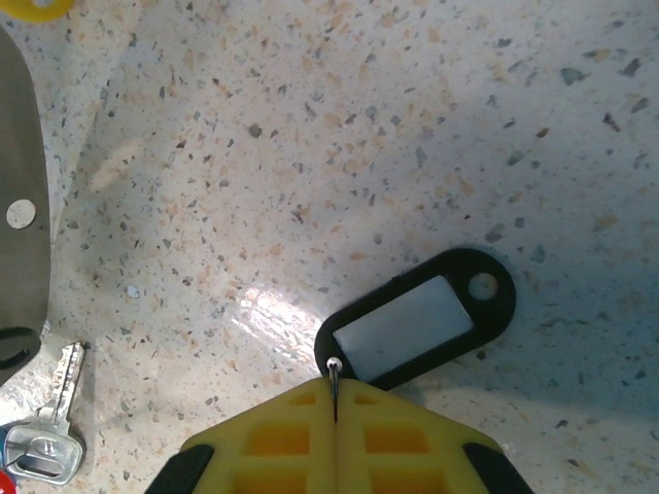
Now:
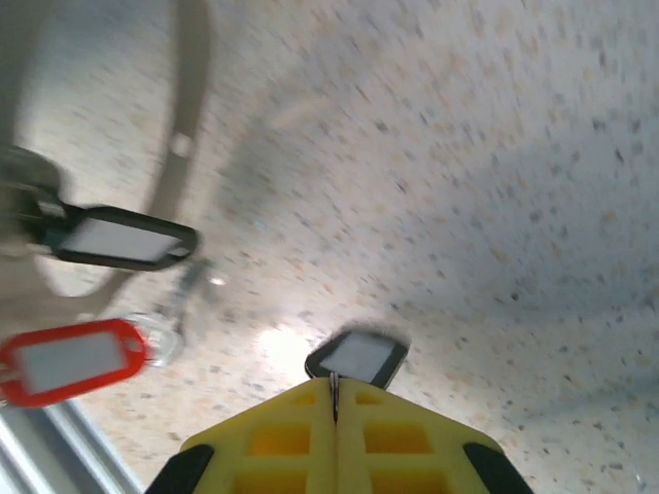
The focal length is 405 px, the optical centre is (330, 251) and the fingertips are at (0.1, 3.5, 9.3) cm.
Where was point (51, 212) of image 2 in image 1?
out of view
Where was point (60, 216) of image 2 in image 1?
out of view
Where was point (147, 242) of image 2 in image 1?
out of view
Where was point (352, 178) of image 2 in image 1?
[232, 212]
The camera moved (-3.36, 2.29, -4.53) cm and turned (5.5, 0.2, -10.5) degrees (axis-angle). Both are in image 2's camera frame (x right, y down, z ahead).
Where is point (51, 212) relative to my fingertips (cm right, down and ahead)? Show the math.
Same point in image 1: out of view, so can't triangulate
Depth by eye ≈ 10.6 cm
Right of the camera = (x − centre x) × depth / focal length = (51 − 330) × 10.6 / 405 = -7.3 cm
Down from the camera = (y − centre y) × depth / focal length = (212 − 251) × 10.6 / 405 = -1.0 cm
Offset = (right, down, depth) − fingertips = (-7.3, -1.0, 10.6) − (0.1, 3.5, 9.3) = (-7.4, -4.5, 1.3) cm
Between the fingers? no
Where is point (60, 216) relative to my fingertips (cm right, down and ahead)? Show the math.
Same point in image 1: out of view, so can't triangulate
Depth by eye ≈ 10.7 cm
Right of the camera ≈ -7.3 cm
Down from the camera ≈ -0.9 cm
Offset = (right, down, depth) − fingertips = (-7.3, -0.9, 10.7) − (0.1, 3.5, 9.3) = (-7.4, -4.4, 1.4) cm
Between the fingers? no
